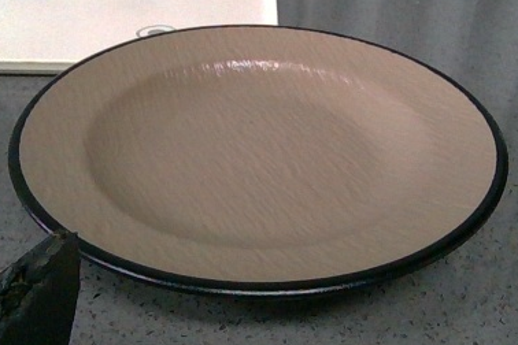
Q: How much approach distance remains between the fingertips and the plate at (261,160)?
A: Estimated 16.2 cm.
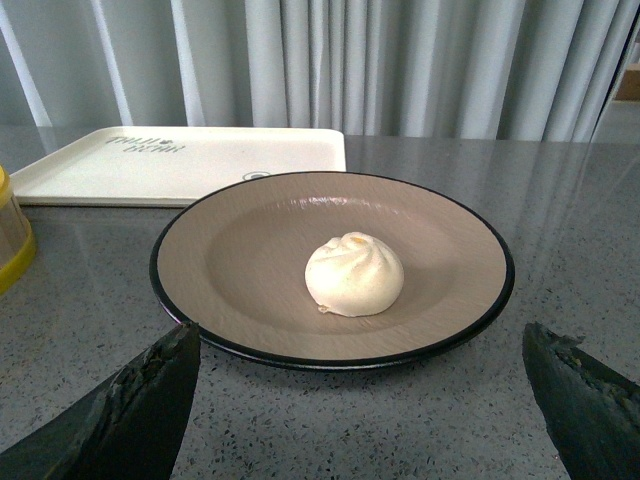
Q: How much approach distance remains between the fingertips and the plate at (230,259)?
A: Estimated 16.1 cm.
